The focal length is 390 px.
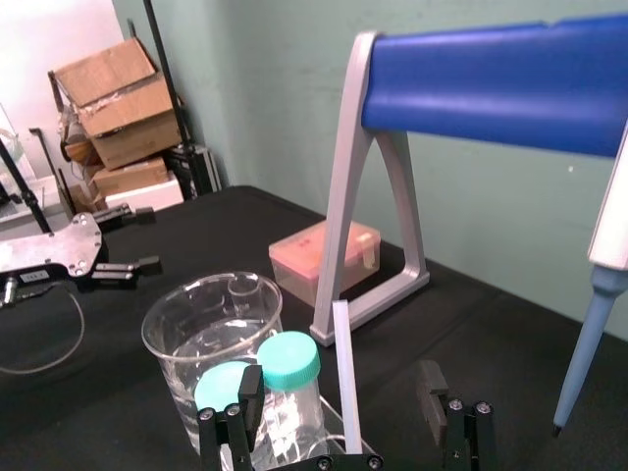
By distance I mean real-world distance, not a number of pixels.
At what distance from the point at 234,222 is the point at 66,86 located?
1345mm

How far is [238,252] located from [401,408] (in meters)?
0.353

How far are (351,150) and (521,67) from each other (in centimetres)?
14.0

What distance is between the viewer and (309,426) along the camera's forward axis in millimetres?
225

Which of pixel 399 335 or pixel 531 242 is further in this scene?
pixel 531 242

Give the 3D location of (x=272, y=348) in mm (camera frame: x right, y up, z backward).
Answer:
(-26, -61, -219)

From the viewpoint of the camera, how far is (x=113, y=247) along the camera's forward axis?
662 mm

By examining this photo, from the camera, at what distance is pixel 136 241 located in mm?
669

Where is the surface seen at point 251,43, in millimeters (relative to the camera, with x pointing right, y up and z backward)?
(-200, 599, -1161)

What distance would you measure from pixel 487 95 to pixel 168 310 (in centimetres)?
26.1

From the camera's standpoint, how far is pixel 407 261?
45.8 centimetres

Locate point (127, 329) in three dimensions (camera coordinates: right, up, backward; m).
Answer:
(-0.224, -0.103, -0.451)

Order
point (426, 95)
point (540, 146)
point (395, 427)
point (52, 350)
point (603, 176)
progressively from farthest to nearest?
1. point (603, 176)
2. point (52, 350)
3. point (395, 427)
4. point (426, 95)
5. point (540, 146)

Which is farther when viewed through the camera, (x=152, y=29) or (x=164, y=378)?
(x=152, y=29)

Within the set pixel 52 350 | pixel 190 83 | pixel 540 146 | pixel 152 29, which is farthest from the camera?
pixel 190 83

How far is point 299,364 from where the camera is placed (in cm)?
20.5

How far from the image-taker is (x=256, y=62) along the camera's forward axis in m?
1.177

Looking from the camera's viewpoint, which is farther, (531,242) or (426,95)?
(531,242)

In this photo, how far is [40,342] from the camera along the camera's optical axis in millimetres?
447

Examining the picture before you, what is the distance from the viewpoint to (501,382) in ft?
1.076

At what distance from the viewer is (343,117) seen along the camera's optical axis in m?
0.328

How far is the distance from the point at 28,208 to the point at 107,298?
31.94 inches

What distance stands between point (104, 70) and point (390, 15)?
53.38 inches
